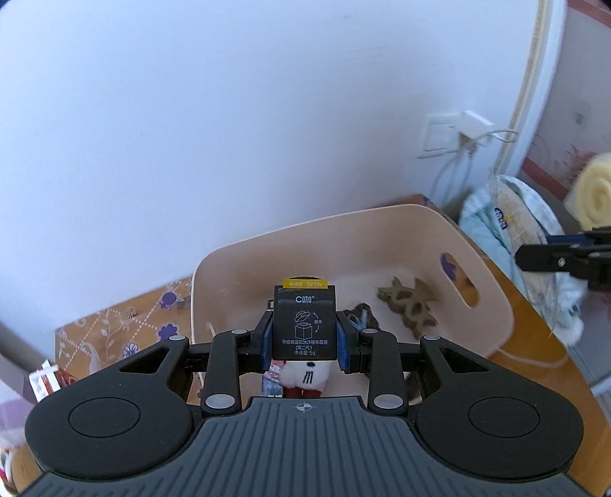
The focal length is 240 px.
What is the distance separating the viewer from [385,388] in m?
0.060

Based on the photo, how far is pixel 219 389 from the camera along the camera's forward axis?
6.0 centimetres

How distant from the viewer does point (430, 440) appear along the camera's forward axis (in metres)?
0.038

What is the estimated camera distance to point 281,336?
109mm

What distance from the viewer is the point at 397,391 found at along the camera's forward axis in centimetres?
5.8

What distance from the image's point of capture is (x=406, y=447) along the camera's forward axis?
3.8cm

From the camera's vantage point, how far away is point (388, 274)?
299 mm

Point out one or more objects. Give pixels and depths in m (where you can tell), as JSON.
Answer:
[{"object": "small black box", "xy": [304, 325], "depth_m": 0.111}, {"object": "beige plastic bin", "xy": [493, 306]}, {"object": "white plush toy", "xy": [306, 377]}]
